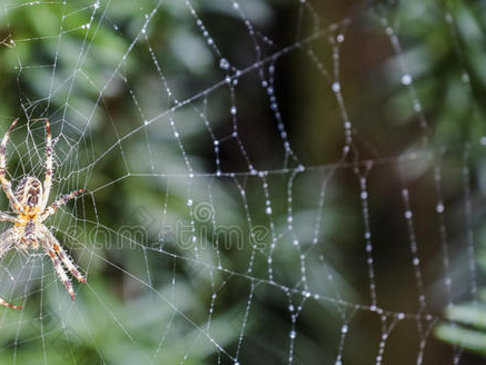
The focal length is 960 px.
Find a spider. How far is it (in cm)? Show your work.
Pixel: (27, 225)
Edge pixels: (20, 307), (45, 120)
Size in the image = sqrt((45 - 20)**2 + (307 - 120)**2) = 189 px
Actual size ~ 3.3 cm
Depth = focal length * actual size / size in the image = 960 * 3.3 / 189 = 16.8 cm
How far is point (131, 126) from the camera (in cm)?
15.3
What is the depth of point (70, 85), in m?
0.143
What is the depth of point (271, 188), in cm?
17.3
